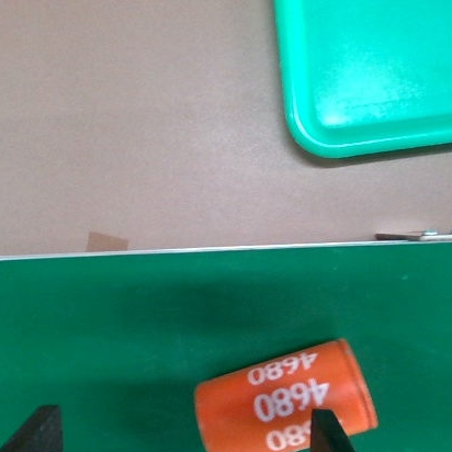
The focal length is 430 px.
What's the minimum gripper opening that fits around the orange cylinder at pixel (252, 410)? approx. 1.7 in
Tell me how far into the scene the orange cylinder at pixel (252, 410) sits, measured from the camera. approx. 8.1 in
